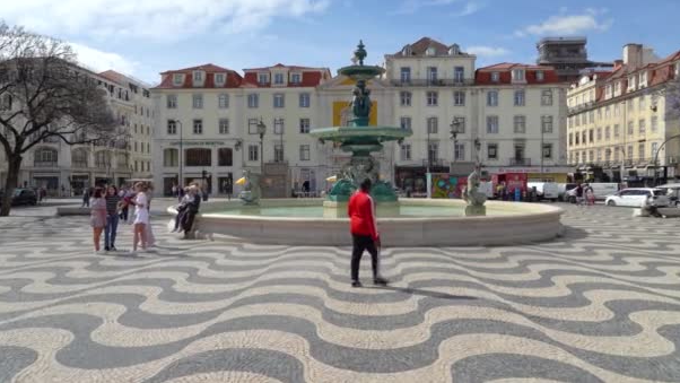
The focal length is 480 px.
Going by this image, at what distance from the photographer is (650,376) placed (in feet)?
12.2

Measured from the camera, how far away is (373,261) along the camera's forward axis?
663 centimetres

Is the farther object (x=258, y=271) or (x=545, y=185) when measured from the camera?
(x=545, y=185)

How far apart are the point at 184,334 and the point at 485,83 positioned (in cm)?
5162

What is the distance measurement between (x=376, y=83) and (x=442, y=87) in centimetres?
705

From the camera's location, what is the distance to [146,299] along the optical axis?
607 cm

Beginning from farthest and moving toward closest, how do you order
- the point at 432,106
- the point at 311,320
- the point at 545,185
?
the point at 432,106
the point at 545,185
the point at 311,320

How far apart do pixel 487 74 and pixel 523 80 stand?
12.5 ft

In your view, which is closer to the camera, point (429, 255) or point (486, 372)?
point (486, 372)

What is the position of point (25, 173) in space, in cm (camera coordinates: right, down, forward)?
(-3810, -219, 5809)

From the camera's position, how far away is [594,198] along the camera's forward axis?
36.3m

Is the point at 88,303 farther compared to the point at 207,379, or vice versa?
the point at 88,303

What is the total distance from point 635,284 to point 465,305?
3.02 metres

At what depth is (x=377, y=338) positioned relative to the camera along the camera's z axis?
4.53 meters

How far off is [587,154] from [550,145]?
1730cm

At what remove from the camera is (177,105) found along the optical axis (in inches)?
2079

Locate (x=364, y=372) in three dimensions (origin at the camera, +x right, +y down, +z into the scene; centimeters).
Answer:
(19, 143, 380)

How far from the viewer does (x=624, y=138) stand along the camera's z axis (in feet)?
185

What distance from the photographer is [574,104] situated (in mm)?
70278

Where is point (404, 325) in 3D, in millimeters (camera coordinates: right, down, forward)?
(660, 1366, 4867)

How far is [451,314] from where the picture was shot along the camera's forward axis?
523cm

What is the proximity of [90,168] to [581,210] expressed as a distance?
59662 mm

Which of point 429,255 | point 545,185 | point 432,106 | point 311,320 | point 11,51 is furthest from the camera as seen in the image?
point 432,106
